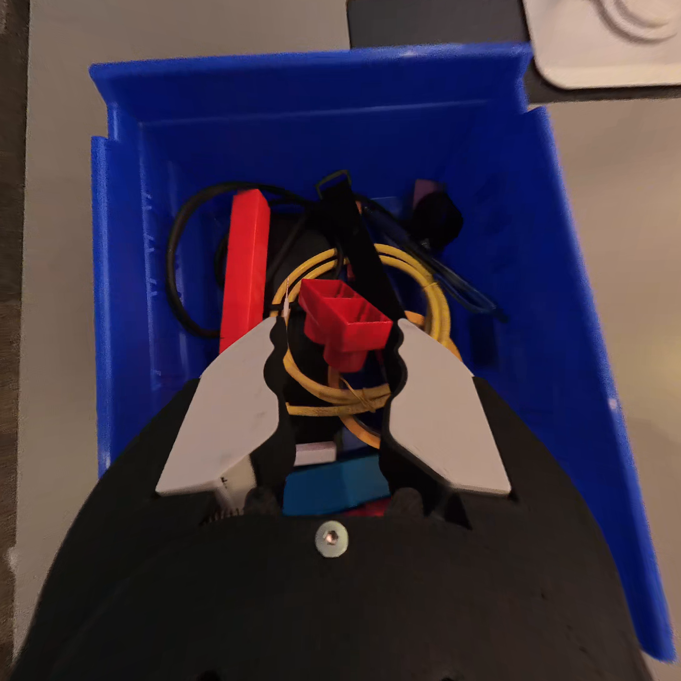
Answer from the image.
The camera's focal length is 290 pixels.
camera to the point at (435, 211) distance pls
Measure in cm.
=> 19.9
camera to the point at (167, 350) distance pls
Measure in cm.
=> 15.0
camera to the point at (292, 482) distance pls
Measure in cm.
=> 19.1
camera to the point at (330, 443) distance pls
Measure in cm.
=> 20.2
